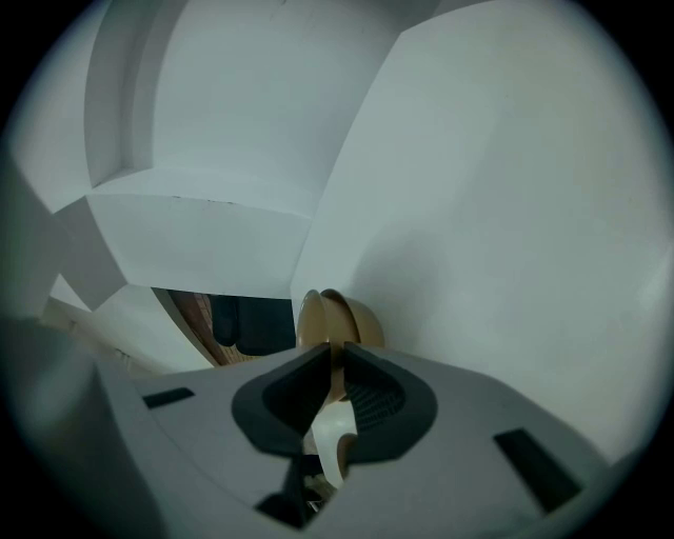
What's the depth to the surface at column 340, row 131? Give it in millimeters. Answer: 386 millimeters
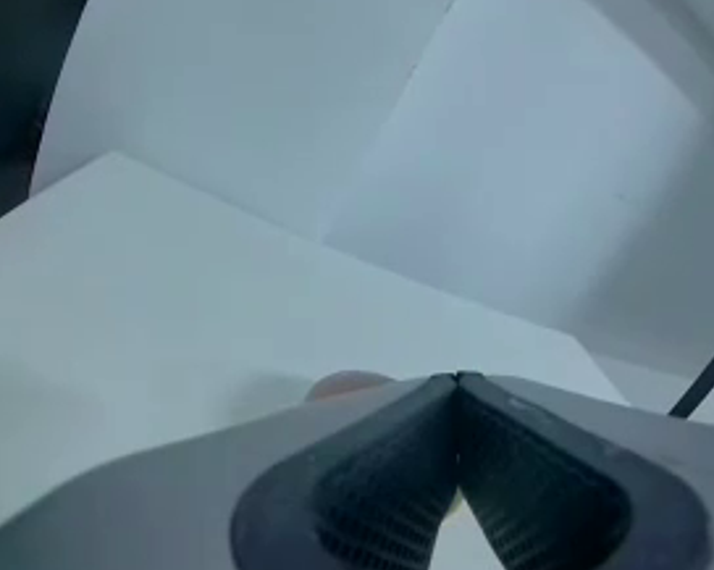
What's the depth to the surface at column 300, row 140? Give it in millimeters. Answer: 462 millimeters
